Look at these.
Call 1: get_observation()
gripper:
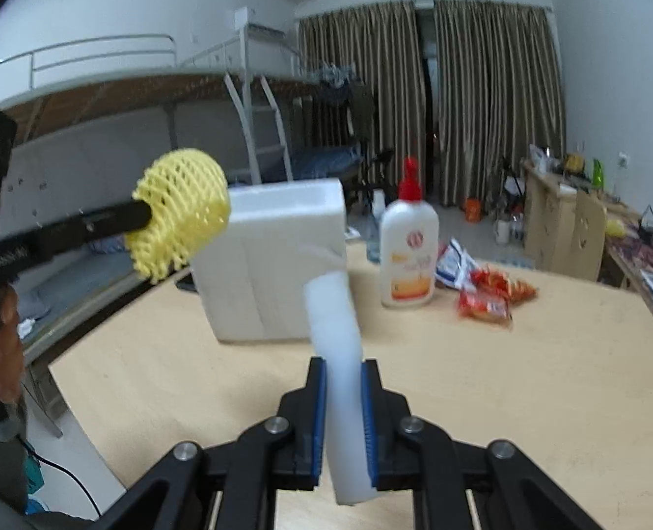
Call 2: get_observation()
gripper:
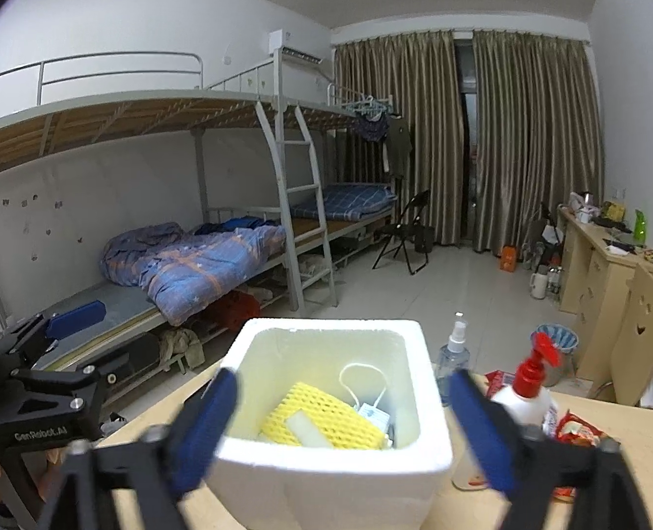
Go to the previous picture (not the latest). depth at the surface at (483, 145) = 289.4 cm
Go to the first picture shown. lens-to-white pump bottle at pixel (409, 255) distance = 36.5 cm
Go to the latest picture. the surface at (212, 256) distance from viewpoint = 141.5 cm
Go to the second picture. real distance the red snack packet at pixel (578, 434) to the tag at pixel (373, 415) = 26.9 cm
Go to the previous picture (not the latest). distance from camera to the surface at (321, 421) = 8.0 cm
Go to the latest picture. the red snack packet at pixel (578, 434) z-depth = 22.2 cm
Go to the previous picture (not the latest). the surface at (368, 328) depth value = 36.9 cm
